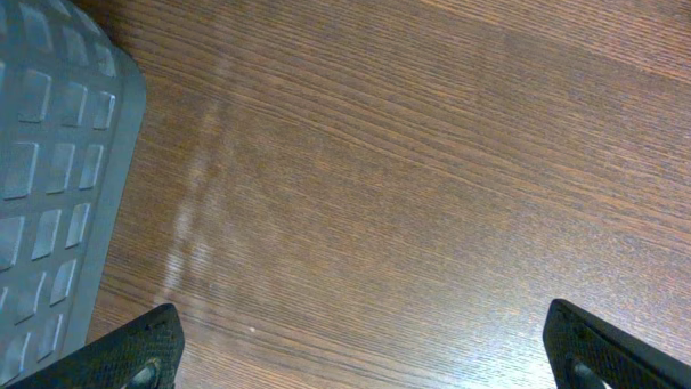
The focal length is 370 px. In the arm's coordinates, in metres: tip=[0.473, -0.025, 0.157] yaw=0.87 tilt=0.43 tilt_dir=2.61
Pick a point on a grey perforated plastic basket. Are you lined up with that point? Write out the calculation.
Grey perforated plastic basket: pixel (72, 81)
Spot straight below the gripper: (381, 231)
Offset right in the image ≈ -0.154 m
Offset up in the image ≈ 0.083 m
Image right, in the arm's axes = (cos(yaw), sin(yaw)) = (cos(0.87), sin(0.87)) = (0.645, 0.764)
Image up, in the arm's axes = (-sin(yaw), cos(yaw)) = (-0.764, 0.645)
Move = offset right × image right + offset up × image up = -0.154 × (0.645, 0.764) + 0.083 × (-0.764, 0.645) = (-0.163, -0.064) m
New position = tip + move = (0.473, -0.025) + (-0.163, -0.064) = (0.310, -0.089) m
Length of the move = √((-0.163)² + (-0.064)²) = 0.175 m
Lined up (within 0.02 m)? 0.175 ≥ 0.02, so no
